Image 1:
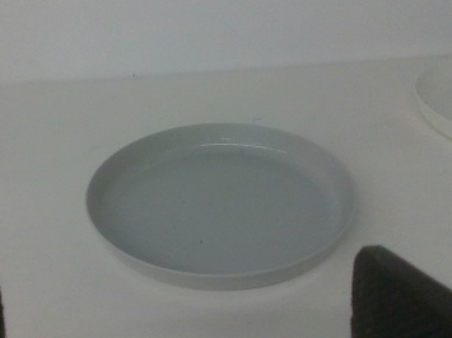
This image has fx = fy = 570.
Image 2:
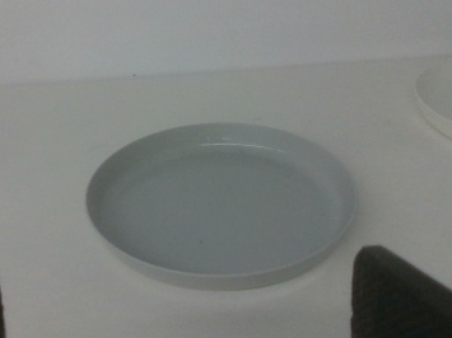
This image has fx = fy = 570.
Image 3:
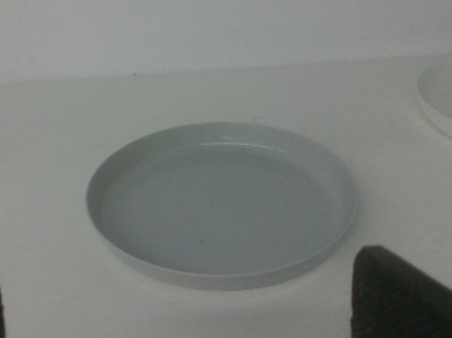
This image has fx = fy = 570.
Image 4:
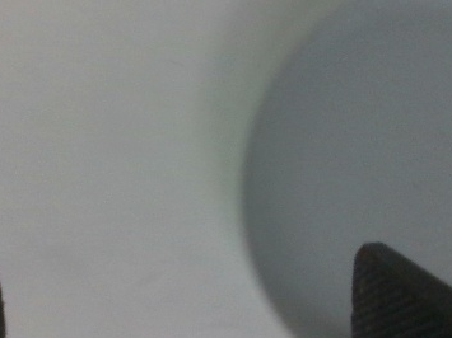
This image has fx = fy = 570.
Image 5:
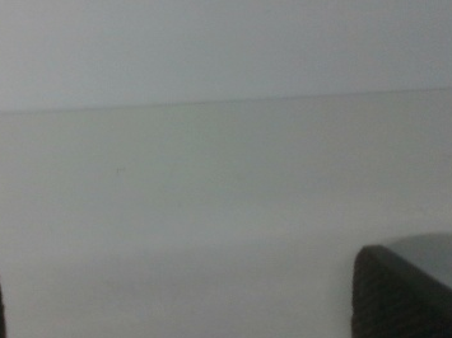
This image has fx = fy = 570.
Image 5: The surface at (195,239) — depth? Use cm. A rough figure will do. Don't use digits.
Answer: Forty-seven centimetres.
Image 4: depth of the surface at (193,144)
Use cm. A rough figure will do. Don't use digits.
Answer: Twenty-five centimetres.
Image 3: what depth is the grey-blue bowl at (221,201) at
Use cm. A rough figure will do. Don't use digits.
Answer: Forty-one centimetres.
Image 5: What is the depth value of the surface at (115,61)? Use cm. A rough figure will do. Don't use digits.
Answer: Sixty centimetres.
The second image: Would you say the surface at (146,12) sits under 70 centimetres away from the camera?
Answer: Yes.
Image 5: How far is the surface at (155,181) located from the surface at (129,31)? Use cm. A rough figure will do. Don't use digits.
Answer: Sixteen centimetres.
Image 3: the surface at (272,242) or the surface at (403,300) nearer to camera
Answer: The surface at (403,300).
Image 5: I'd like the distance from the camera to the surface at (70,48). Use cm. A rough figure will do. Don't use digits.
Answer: Fifty-seven centimetres.
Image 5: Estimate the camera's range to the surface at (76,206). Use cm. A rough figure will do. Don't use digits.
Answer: Forty-nine centimetres.
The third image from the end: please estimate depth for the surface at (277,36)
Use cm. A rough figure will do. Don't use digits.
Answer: Sixty-one centimetres.
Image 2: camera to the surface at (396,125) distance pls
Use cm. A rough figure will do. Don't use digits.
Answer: Fifty-one centimetres.
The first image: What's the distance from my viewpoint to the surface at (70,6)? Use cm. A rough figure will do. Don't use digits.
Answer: Fifty-seven centimetres.
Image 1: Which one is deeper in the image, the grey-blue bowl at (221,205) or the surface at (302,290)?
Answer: The grey-blue bowl at (221,205).
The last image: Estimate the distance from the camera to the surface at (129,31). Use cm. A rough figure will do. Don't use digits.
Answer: Fifty-eight centimetres.
